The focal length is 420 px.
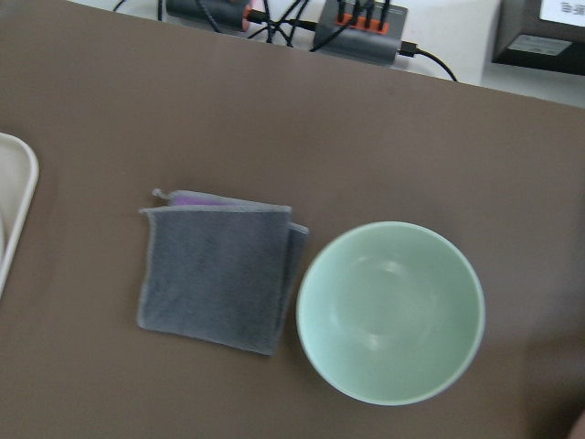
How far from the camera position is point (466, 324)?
0.335 meters

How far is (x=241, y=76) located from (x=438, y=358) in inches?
11.76

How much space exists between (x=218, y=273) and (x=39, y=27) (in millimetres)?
297

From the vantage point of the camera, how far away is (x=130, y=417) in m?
0.370

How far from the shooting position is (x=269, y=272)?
1.204 feet

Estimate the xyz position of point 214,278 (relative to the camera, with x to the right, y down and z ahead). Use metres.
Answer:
(-0.069, 0.053, 0.370)

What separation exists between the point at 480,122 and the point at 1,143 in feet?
1.435

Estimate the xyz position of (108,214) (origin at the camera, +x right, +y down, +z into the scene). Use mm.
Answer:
(-168, -3, 384)

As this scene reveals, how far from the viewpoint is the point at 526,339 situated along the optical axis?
0.354 meters

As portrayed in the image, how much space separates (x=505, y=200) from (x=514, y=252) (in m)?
0.045

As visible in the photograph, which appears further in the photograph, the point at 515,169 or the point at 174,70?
the point at 174,70

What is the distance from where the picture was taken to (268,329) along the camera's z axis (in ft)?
1.190

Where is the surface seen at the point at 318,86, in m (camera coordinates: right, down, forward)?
(0.023, -0.120, 0.385)

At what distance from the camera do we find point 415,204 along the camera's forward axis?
0.369 m

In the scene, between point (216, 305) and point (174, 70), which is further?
point (174, 70)

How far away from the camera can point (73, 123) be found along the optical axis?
396 mm

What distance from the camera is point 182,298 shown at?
37.8 centimetres

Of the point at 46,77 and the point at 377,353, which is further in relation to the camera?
the point at 46,77

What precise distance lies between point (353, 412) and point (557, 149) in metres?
0.288

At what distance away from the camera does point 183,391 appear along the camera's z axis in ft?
1.210

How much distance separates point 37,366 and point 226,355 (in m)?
0.171
